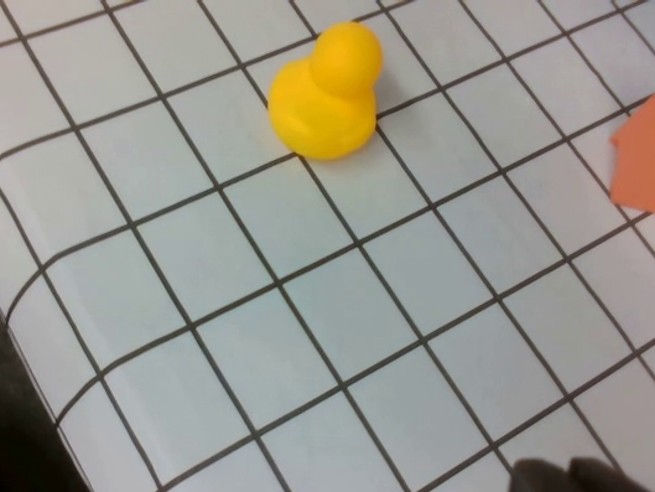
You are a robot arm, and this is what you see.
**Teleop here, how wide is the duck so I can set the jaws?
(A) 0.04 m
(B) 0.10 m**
(A)

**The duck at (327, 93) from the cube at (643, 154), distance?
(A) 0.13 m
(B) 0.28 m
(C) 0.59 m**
(A)

